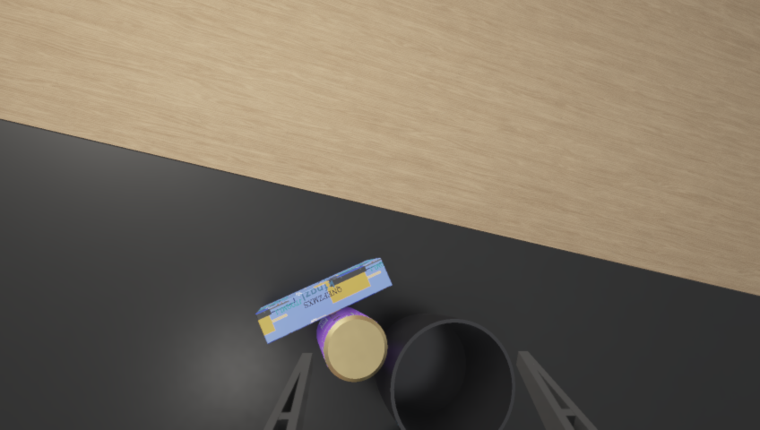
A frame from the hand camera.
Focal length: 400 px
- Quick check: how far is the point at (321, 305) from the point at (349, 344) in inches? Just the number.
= 2.2
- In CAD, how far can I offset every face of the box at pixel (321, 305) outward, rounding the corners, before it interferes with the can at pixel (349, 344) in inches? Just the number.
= 0.2
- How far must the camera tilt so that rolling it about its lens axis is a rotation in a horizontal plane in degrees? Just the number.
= 15
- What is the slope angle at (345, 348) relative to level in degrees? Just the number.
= 0
